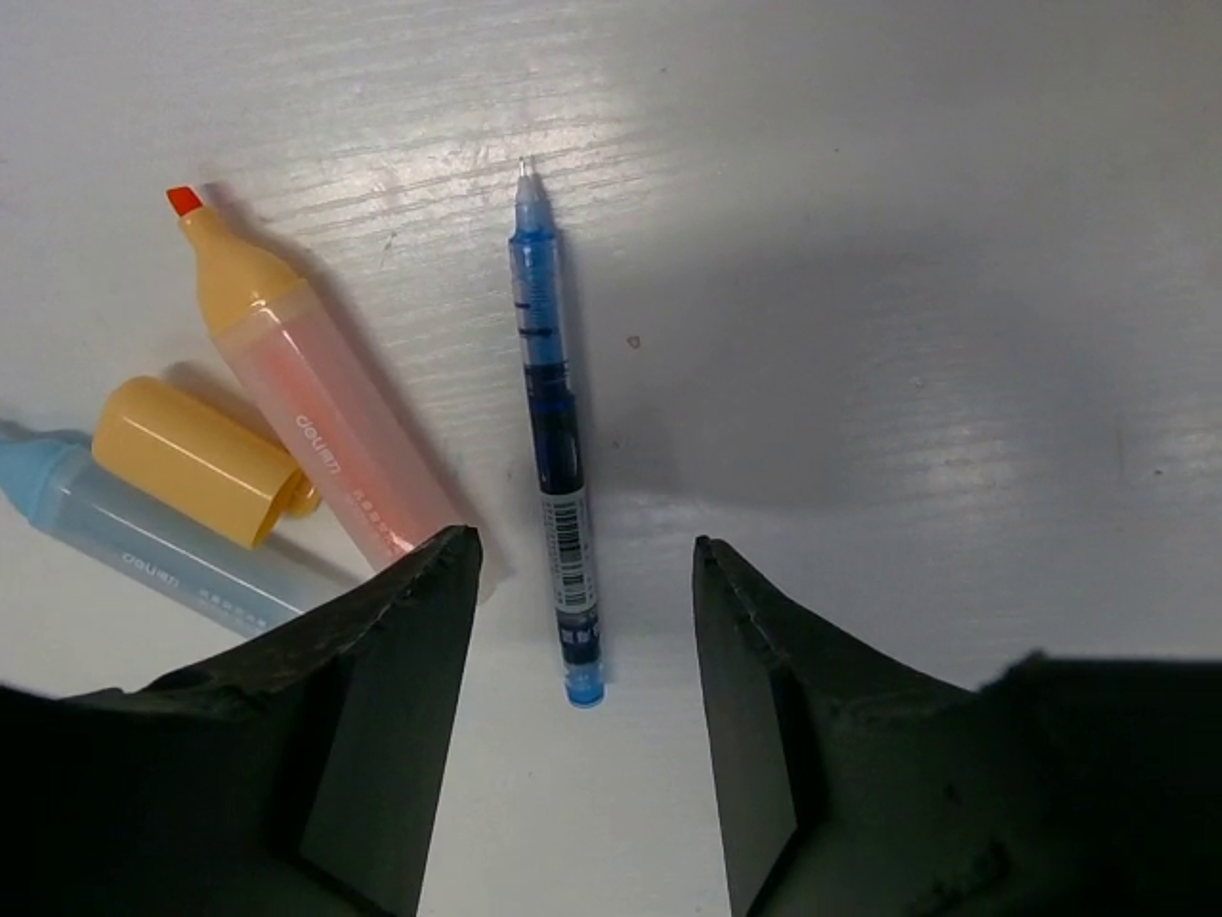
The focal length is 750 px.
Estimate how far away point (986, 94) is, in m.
0.13
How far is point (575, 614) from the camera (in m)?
0.17
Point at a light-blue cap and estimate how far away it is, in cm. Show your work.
Position in the image: (27, 459)
Edge pixels: (31, 519), (42, 437)
Size in pixels = sqrt((42 - 31)**2 + (519 - 437)**2) = 83 px
Real size ~ 1.9 cm
Distance = focal length * real size / size in pixels = 750 * 1.9 / 83 = 17.2 cm
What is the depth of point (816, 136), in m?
0.13
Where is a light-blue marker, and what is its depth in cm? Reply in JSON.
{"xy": [252, 591], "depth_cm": 17.3}
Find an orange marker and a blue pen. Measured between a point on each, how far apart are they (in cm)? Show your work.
Orange marker: pixel (281, 344), depth ~ 14.7 cm
Blue pen: pixel (531, 247), depth ~ 13.9 cm
Gap in the image plane ~ 5.3 cm
Depth gap = 14.7 - 13.9 = 0.8 cm
Straight-line distance = sqrt(gap in the image plane**2 + depth gap**2) = sqrt(5.3**2 + 0.8**2) = 5.4 cm
